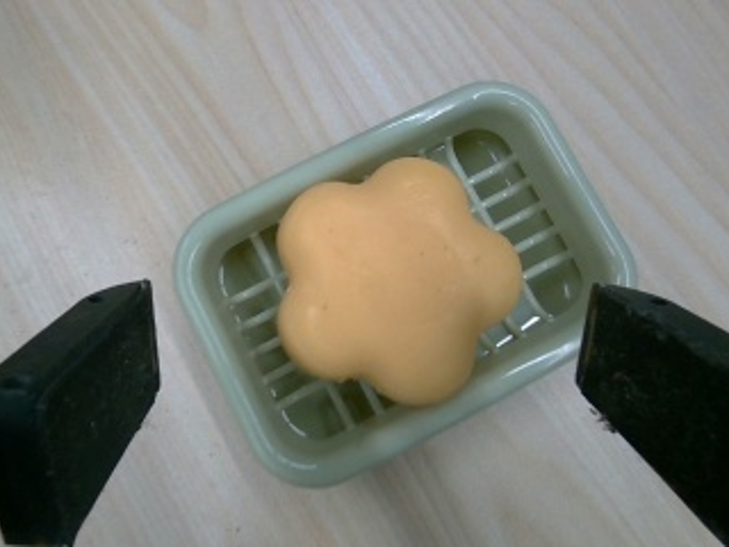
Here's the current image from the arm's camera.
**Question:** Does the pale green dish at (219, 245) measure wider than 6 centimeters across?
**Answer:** Yes

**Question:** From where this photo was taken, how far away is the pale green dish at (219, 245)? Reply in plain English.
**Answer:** 14.4 centimeters.

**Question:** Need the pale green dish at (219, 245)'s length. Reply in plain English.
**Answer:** I make the pale green dish at (219, 245) about 12.3 centimeters.

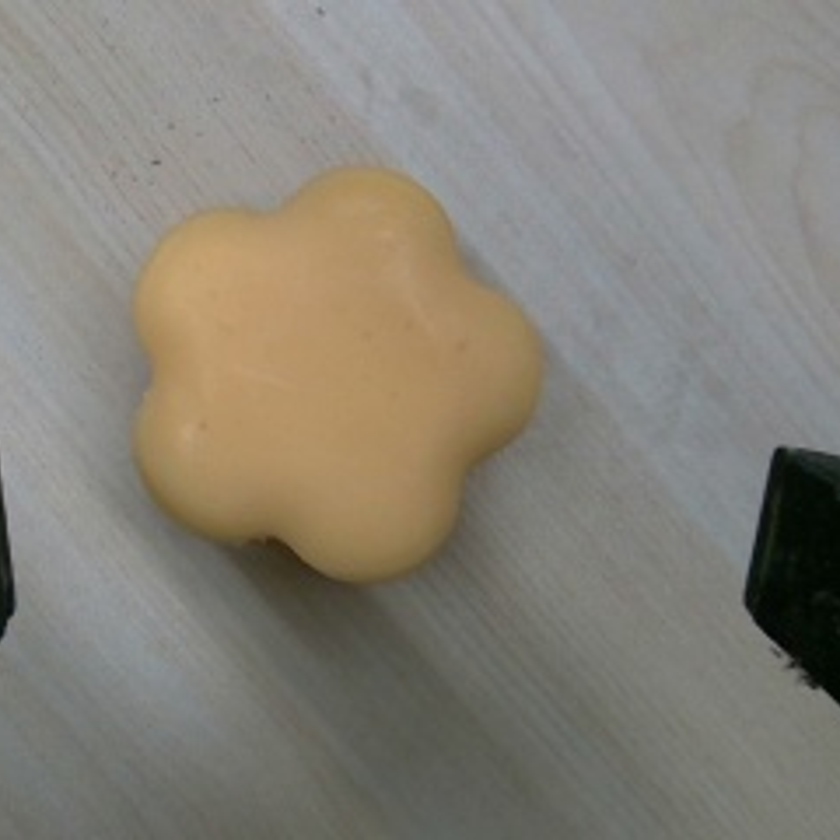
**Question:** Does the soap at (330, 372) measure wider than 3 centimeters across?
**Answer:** Yes

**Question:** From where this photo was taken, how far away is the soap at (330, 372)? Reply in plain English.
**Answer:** 11.0 centimeters.

